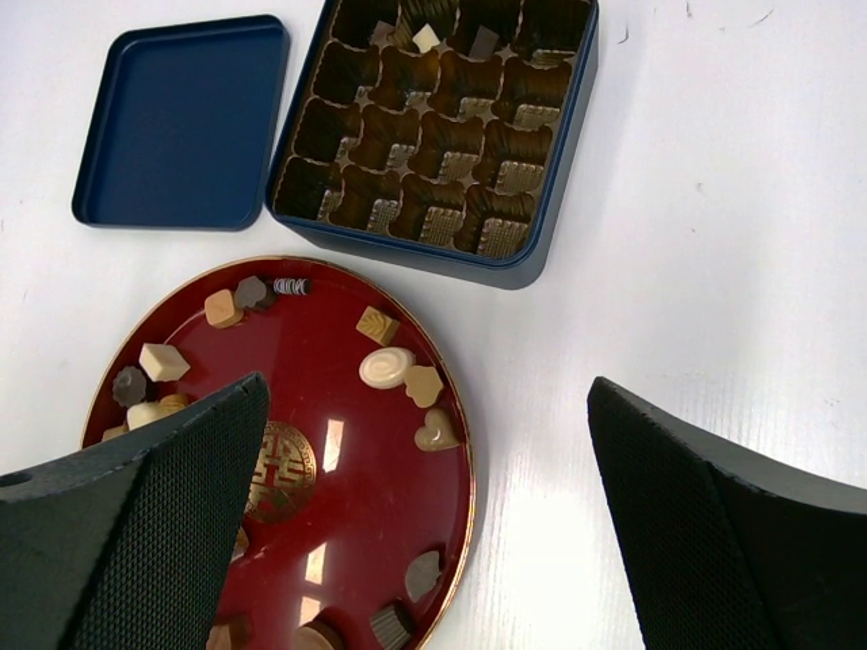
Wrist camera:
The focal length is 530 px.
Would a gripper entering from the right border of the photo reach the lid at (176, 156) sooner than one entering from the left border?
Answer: No
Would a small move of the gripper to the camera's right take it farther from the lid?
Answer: Yes
